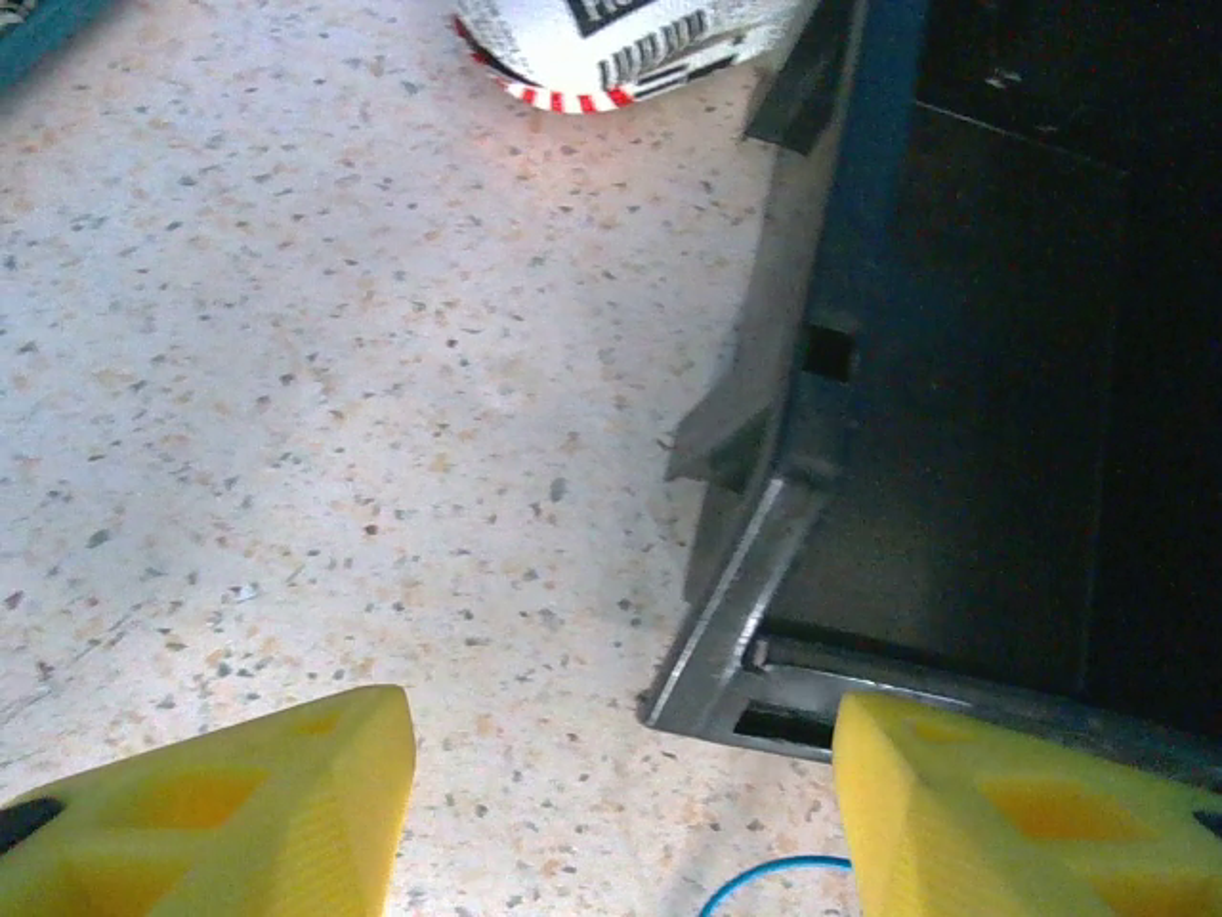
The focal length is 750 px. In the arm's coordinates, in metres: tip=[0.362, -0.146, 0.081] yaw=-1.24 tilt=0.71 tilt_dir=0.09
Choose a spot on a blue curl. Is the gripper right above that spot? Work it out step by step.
Blue curl: at (760, 868)
Going straight down, the gripper lands at: (559, 684)
Error right in the picture ≈ 0.044 m
Error up in the picture ≈ -0.038 m
Picture right, in the arm's axes = (cos(yaw), sin(yaw)) = (cos(-1.24), sin(-1.24)) = (0.325, -0.946)
Picture up, in the arm's axes = (-sin(yaw), cos(yaw)) = (0.946, 0.325)
Move = error right × picture right + error up × picture up = 0.044 × (0.325, -0.946) + (-0.038) × (0.946, 0.325) = (-0.022, -0.054) m
New position = tip + move = (0.362, -0.146) + (-0.022, -0.054) = (0.340, -0.200) m
Distance to move = √((-0.022)² + (-0.054)²) = 0.058 m
Lined up (within 0.02 m)? 0.058 ≥ 0.02, so no
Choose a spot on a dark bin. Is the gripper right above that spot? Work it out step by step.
Dark bin: at (993, 383)
Going straight down, the gripper lands at: (559, 684)
Error right in the picture ≈ 0.108 m
Error up in the picture ≈ 0.071 m
Picture right, in the arm's axes = (cos(yaw), sin(yaw)) = (cos(-1.24), sin(-1.24)) = (0.325, -0.946)
Picture up, in the arm's axes = (-sin(yaw), cos(yaw)) = (0.946, 0.325)
Move = error right × picture right + error up × picture up = 0.108 × (0.325, -0.946) + 0.071 × (0.946, 0.325) = (0.102, -0.079) m
New position = tip + move = (0.362, -0.146) + (0.102, -0.079) = (0.464, -0.225) m
Distance to move = √(0.102² + (-0.079)²) = 0.129 m
Lined up (within 0.02 m)? 0.129 ≥ 0.02, so no
